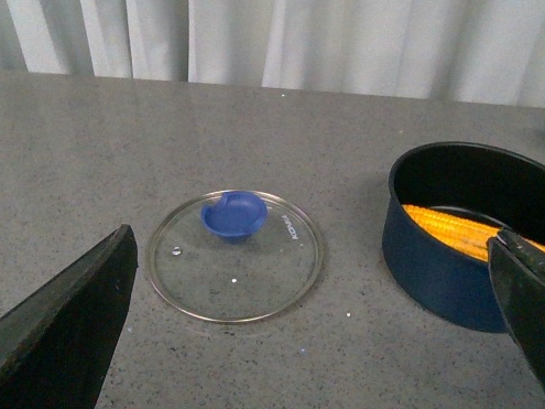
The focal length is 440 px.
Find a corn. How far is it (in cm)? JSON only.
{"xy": [465, 235], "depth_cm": 39.9}
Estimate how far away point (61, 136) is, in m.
0.613
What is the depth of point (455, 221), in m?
0.417
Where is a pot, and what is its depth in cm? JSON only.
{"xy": [484, 183], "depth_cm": 45.1}
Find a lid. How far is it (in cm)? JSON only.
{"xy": [236, 255], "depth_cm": 42.3}
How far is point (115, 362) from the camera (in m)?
0.327
